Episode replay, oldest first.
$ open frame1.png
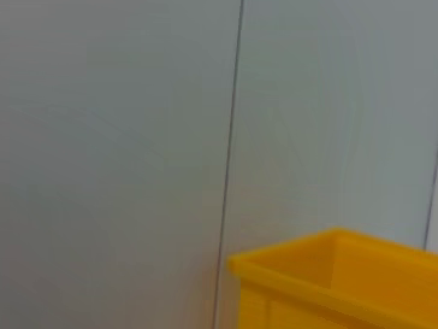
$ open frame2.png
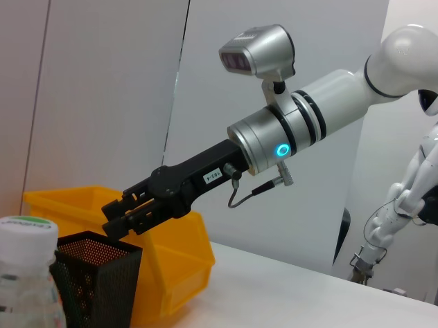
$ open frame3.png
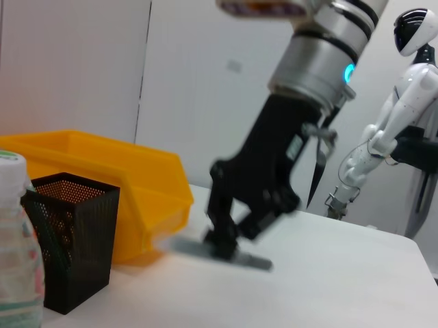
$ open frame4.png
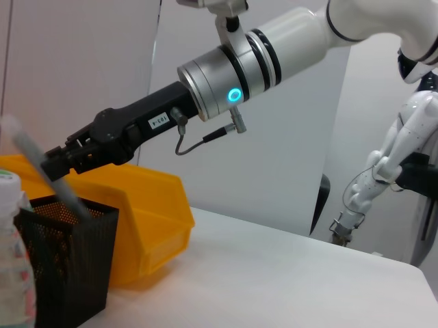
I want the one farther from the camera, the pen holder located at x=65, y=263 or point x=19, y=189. the pen holder located at x=65, y=263
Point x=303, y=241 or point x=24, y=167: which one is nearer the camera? point x=24, y=167
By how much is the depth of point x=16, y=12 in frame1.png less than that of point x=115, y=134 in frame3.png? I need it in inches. 19.4 inches
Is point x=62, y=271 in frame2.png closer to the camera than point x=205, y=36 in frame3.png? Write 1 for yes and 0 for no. 1
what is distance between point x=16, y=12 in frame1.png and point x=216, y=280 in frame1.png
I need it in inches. 10.3 inches
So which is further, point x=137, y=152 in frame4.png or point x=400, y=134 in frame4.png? point x=400, y=134 in frame4.png
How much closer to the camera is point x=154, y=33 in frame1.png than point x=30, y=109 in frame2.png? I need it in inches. 3.9 inches
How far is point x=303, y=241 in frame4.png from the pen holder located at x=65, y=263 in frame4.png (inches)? 20.5 inches
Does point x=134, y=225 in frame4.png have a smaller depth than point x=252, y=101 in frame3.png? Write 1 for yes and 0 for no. 1
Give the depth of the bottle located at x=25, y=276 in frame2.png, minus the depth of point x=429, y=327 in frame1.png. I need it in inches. -7.8 inches
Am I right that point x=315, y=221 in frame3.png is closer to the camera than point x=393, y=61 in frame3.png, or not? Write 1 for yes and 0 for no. 1
